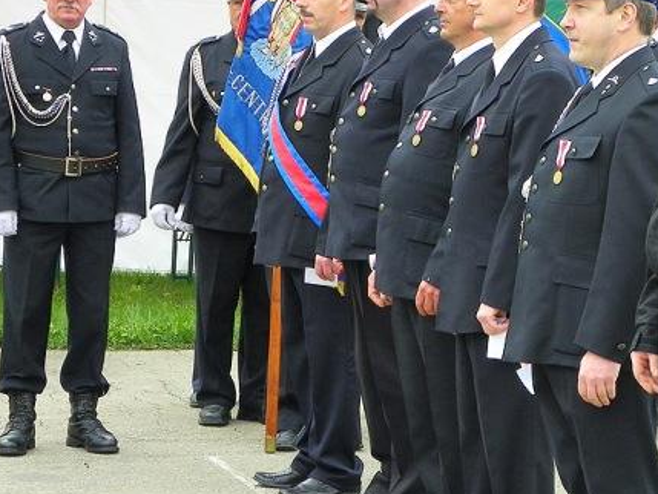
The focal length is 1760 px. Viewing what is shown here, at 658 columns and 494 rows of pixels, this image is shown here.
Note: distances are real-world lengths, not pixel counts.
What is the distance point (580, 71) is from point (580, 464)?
1.42 m

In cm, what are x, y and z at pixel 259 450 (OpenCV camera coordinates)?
(-31, 92, 799)

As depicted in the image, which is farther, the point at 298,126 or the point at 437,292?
the point at 298,126

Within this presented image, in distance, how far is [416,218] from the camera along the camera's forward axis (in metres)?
5.90

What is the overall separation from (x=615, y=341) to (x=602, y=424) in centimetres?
25

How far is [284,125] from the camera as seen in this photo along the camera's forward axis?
7222mm

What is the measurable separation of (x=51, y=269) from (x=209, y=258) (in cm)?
102

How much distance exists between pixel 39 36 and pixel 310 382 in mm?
2084

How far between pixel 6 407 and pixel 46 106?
174 centimetres

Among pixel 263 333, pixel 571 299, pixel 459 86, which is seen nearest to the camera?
pixel 571 299

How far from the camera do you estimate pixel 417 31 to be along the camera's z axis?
646 cm

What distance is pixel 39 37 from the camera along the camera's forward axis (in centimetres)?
794

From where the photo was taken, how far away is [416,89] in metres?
6.33

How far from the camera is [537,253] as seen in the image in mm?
4787

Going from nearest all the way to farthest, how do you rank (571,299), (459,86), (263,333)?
(571,299)
(459,86)
(263,333)

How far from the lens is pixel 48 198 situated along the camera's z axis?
7.79 metres

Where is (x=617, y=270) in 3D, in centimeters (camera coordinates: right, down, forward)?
(75, 6, 454)

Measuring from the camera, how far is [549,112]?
5.21 metres

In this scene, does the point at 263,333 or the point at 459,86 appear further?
the point at 263,333

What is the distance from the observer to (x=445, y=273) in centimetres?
551

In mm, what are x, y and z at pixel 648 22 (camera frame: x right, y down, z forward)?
(880, -620, 4844)

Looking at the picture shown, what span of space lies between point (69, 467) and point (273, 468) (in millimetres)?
871

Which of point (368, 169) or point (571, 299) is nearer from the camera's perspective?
point (571, 299)
